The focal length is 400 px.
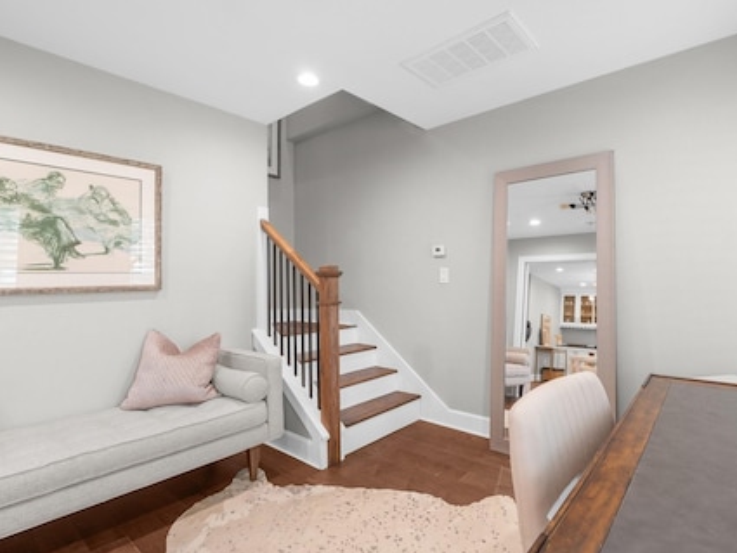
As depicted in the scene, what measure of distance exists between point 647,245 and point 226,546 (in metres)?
2.68

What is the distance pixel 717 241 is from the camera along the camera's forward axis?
1.94 m

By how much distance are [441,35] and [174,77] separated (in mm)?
1706

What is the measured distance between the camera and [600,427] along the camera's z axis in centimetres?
118

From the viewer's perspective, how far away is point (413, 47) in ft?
7.26

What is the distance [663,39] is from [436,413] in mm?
2892

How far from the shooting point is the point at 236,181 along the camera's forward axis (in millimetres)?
3228

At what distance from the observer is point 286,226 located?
456cm

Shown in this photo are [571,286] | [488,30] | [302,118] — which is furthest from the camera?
[302,118]

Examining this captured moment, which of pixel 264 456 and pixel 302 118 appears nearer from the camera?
pixel 264 456

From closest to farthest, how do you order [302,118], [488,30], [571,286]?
[488,30] → [571,286] → [302,118]

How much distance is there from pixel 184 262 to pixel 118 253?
0.38 m

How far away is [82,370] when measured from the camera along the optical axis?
2526mm

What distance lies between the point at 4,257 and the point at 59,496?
1.30 m

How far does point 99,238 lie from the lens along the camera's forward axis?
2.62 metres

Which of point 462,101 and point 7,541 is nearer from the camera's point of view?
point 7,541

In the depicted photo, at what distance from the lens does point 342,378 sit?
3.17 m

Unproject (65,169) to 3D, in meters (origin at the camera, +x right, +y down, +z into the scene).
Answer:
(-1.69, -0.60, 2.52)

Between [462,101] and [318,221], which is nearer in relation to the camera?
[462,101]

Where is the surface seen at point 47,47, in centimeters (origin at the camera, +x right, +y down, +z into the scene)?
(-173, -126, 247)

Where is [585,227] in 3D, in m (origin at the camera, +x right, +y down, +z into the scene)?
(1.42, -0.31, 2.41)

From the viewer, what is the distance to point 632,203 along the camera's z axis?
2.24 metres

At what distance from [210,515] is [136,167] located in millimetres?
2122
